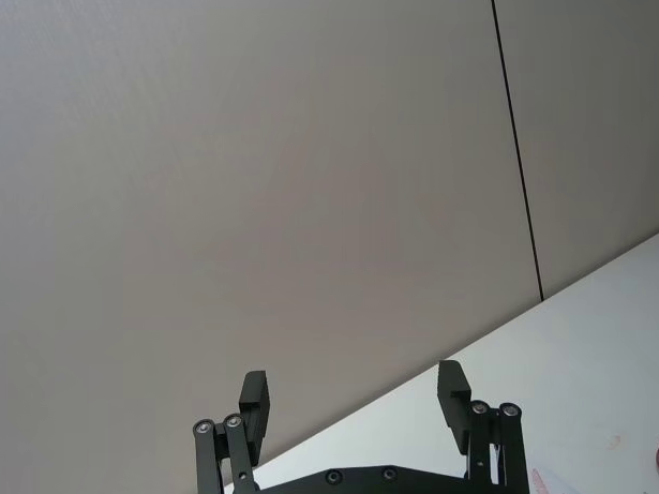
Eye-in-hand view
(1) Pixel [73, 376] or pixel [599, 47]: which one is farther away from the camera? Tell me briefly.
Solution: Pixel [599, 47].
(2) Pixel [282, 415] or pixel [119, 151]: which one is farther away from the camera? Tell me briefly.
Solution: Pixel [282, 415].
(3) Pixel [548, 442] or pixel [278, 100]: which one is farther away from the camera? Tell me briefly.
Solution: Pixel [278, 100].
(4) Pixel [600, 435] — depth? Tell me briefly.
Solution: Somewhere near 307mm.
